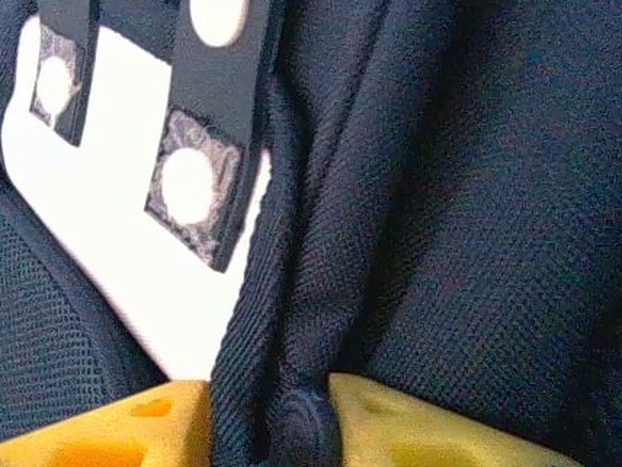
[INFO] the point at (151, 154) camera distance: 10.9cm
[INFO] camera depth of the point at (396, 354): 8.0cm
[INFO] deeper object, the point at (7, 434) vs the point at (356, 146): The point at (7, 434)
[INFO] the point at (160, 188) observed depth: 10.7cm
